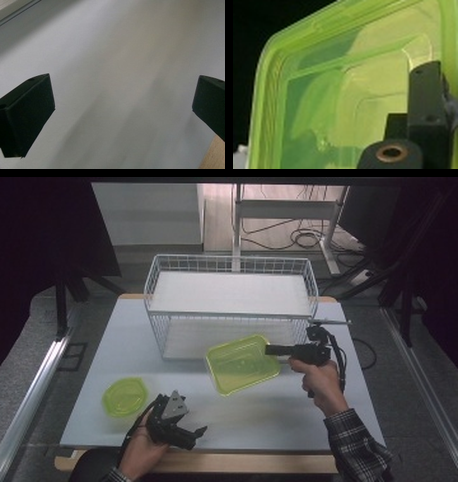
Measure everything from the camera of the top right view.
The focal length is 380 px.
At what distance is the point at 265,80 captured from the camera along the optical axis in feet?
0.769

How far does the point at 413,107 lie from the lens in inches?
3.34

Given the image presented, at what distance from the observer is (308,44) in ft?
0.742

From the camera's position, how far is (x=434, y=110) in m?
0.082

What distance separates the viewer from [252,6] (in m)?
1.202

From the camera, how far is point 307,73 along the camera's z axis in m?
0.230

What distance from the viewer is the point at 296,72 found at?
0.233 metres

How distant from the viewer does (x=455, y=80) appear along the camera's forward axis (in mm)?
101
